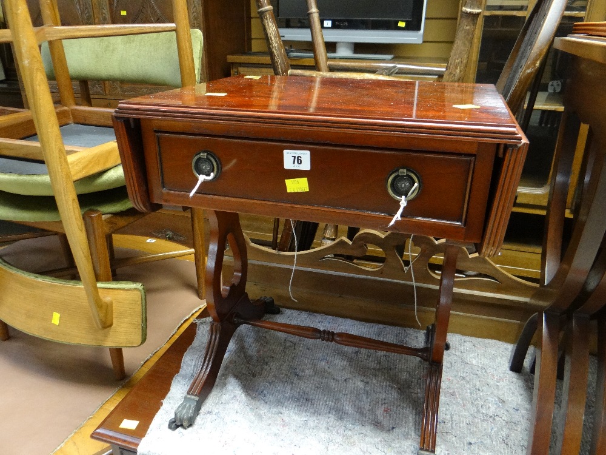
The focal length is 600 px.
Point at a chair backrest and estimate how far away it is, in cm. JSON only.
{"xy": [126, 59], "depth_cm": 123.3}
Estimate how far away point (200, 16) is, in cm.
158.1
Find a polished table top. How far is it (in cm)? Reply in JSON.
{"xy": [330, 124], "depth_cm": 70.8}
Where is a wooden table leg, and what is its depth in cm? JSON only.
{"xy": [221, 310], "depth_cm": 100.2}
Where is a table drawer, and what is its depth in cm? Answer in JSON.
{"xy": [321, 176], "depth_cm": 74.6}
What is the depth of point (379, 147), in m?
0.72
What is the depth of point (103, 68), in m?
1.26
